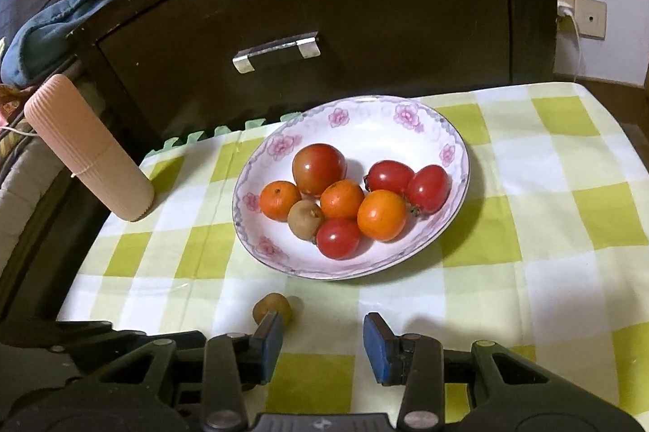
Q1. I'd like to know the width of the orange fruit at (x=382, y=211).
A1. 31 mm

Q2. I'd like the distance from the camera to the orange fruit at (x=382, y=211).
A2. 211 mm

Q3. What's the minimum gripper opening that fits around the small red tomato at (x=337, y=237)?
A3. 30 mm

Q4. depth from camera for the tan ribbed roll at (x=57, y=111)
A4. 215 mm

